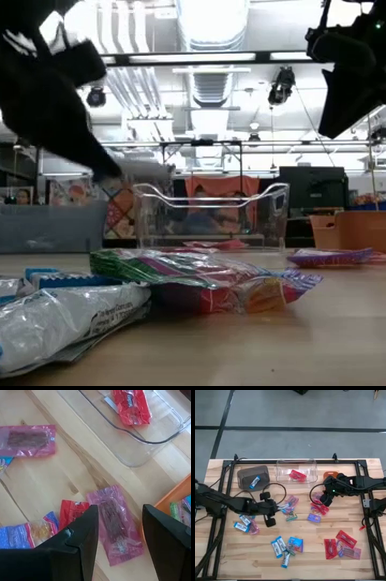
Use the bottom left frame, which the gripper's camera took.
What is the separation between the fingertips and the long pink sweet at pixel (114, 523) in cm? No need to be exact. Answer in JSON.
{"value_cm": 15}

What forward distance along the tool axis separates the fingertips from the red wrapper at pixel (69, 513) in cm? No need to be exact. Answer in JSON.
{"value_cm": 13}

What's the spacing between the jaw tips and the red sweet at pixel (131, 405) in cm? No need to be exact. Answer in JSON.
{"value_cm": 25}

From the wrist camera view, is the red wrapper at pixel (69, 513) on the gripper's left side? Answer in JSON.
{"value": true}

